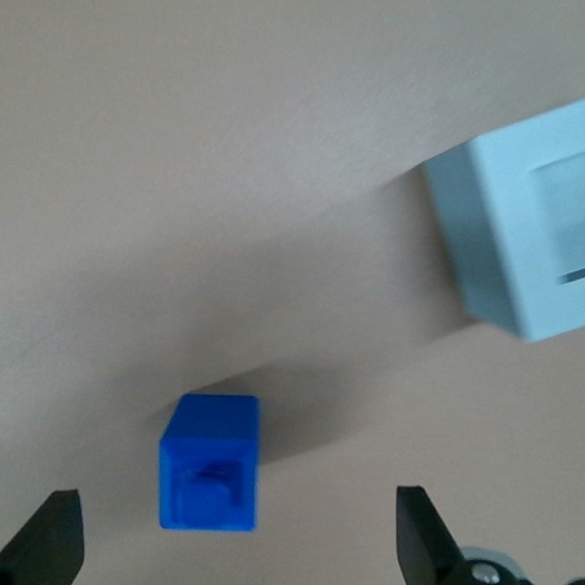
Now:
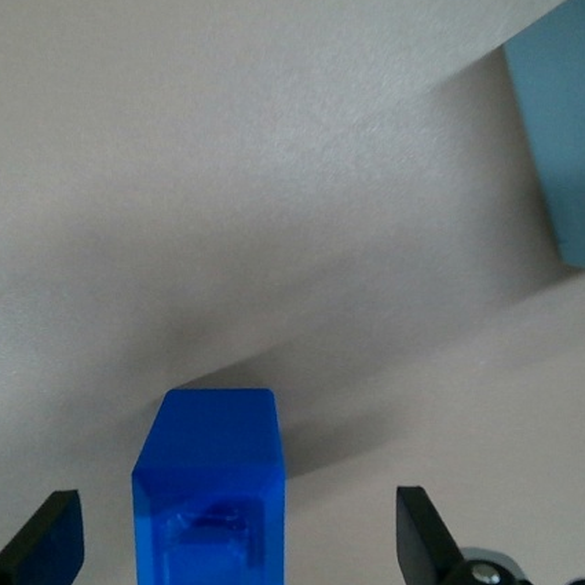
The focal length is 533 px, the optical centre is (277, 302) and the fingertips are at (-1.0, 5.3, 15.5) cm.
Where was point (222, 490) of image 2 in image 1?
[216, 455]
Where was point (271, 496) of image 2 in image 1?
[248, 460]
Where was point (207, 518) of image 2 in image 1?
[206, 472]
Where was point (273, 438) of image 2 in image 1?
[255, 426]
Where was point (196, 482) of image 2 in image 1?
[200, 448]
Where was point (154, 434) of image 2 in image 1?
[174, 420]
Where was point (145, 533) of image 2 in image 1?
[166, 479]
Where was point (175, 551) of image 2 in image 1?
[185, 487]
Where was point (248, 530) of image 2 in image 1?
[232, 482]
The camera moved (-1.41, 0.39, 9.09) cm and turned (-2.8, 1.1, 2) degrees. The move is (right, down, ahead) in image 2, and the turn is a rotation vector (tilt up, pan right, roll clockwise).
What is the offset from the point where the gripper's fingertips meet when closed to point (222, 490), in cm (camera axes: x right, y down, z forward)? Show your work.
Match in image 1: (216, 455)
Lens distortion: small
Corrected for the turn = (216, 455) rotated by (2.8, -1.1, -2) degrees = (211, 430)
Shift in y = 430 - 490 = -60 px
Pixels from centre = 430 - 302 = 128 px
Depth = (focal length * move down - pixels from centre * move ahead) / shift = (533 * 0.39 - 128 * 9.09) / (-60) = (207.87 - 1163.52) / (-60) = -955.65 / (-60) = 15.9 cm
Right of the camera = (x - centre x) * depth / focal length = (222 - 277) * 15.9 / 533 = -1.6 cm
Down from the camera = (y - centre y) * depth / focal length = (490 - 302) * 15.9 / 533 = 5.6 cm
Offset = (right, down, depth) - fingertips = (-1.6, 5.6, 15.9) - (-1.0, 5.3, 15.5) = (-0.6, 0.3, 0.4) cm
Is that point where the fingertips would close? yes
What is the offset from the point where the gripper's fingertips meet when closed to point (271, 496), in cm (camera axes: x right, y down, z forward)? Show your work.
Match in image 1: (248, 460)
Lens distortion: small
Corrected for the turn = (248, 460) rotated by (2.8, -1.1, -2) degrees = (243, 433)
Shift in y = 433 - 496 = -63 px
Pixels from centre = 433 - 302 = 131 px
Depth = (focal length * move down - pixels from centre * move ahead) / shift = (533 * 0.39 - 131 * 9.09) / (-63) = (207.87 - 1190.79) / (-63) = -982.92 / (-63) = 15.6 cm
Right of the camera = (x - centre x) * depth / focal length = (271 - 277) * 15.6 / 533 = -0.2 cm
Down from the camera = (y - centre y) * depth / focal length = (496 - 302) * 15.6 / 533 = 5.7 cm
Offset = (right, down, depth) - fingertips = (-0.2, 5.7, 15.6) - (-1.0, 5.3, 15.5) = (0.8, 0.4, 0.1) cm
Is that point where the fingertips would close? yes
